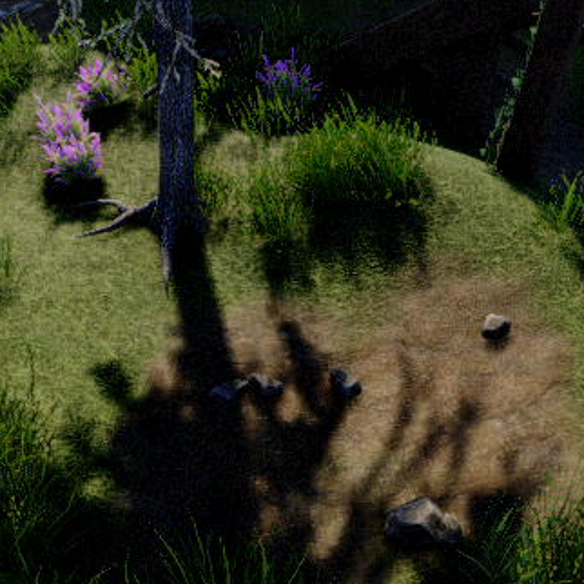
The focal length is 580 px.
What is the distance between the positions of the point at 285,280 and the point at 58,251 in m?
2.13

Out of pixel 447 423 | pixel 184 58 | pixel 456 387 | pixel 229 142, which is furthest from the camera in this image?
pixel 229 142

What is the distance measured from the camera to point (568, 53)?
5.26 m

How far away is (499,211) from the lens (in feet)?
16.5

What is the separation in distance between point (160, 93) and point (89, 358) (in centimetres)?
215

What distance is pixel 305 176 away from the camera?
5673 millimetres

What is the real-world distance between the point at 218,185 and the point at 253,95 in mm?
2210

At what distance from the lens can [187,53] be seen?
4937 millimetres

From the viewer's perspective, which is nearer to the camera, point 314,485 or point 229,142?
point 314,485

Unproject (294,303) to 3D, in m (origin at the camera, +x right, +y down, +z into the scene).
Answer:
(0.04, 0.12, 4.84)

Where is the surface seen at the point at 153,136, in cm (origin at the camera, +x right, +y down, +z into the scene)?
(-157, -176, 714)

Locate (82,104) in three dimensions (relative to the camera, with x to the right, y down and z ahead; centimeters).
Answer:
(-227, -203, 690)

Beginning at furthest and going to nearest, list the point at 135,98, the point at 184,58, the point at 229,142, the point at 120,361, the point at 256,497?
the point at 135,98
the point at 229,142
the point at 184,58
the point at 120,361
the point at 256,497

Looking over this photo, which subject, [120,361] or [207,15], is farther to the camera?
[207,15]

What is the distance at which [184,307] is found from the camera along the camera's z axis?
4830 millimetres

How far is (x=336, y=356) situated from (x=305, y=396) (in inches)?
18.6

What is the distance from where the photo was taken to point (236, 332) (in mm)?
4569

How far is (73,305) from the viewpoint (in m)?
4.86

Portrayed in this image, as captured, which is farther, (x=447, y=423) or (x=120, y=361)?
(x=120, y=361)

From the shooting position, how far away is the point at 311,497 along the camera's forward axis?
3216mm

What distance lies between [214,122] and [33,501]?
5402 millimetres

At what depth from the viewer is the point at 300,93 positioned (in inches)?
292

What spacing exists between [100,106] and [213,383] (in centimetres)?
486
